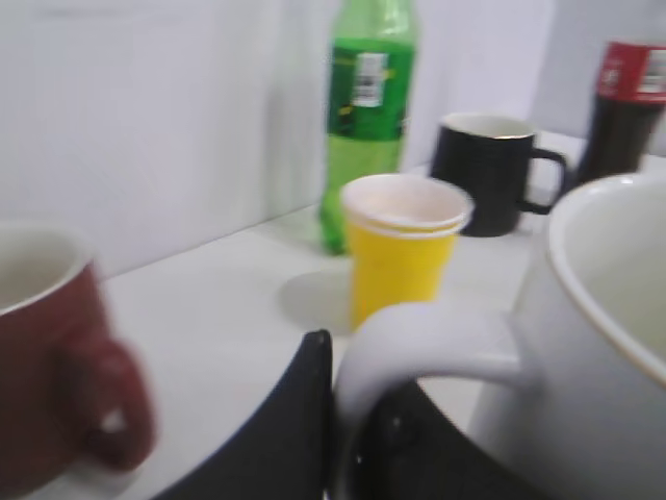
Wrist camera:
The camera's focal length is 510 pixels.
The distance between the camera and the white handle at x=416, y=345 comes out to 8.0 cm.
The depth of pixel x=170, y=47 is 32.3 cm.
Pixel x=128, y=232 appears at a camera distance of 34.6 cm.
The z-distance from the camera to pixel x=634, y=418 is 6.1 cm.
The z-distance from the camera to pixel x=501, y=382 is 7.7 cm.
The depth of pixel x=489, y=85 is 66.8 cm.
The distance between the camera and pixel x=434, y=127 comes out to 60.2 cm.
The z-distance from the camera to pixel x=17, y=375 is 18.4 cm.
